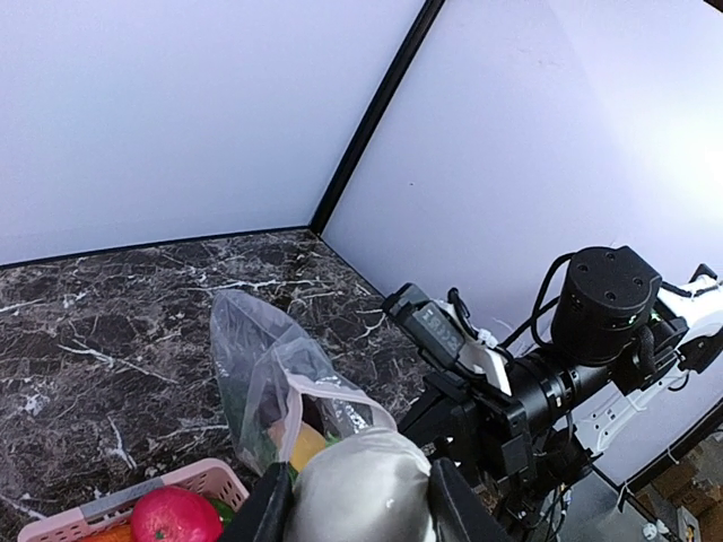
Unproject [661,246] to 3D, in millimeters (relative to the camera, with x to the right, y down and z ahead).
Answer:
(579, -48, 564)

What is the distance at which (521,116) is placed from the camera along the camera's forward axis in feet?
2.282

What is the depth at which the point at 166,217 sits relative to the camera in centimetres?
65.5

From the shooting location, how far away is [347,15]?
2.094 ft

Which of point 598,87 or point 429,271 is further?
point 429,271

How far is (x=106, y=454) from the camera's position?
329 mm

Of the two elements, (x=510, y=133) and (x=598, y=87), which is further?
(x=510, y=133)

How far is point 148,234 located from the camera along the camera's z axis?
64.2 cm

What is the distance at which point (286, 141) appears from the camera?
0.767m

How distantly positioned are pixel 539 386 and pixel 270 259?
633 mm

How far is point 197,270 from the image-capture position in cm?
64.6

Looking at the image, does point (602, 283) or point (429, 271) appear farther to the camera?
point (429, 271)

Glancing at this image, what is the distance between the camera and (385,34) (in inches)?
29.26

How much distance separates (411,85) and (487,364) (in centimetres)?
78.7

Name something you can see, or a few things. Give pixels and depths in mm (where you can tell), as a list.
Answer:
- pink zipper (340, 390): 226 mm
- zip-top bag (254, 351)
- white radish (359, 480): 84 mm

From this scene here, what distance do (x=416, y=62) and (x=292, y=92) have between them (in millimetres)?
329

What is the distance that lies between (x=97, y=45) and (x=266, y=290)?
1.620ft

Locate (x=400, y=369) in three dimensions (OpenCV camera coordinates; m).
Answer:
(0.088, 0.176, 0.684)
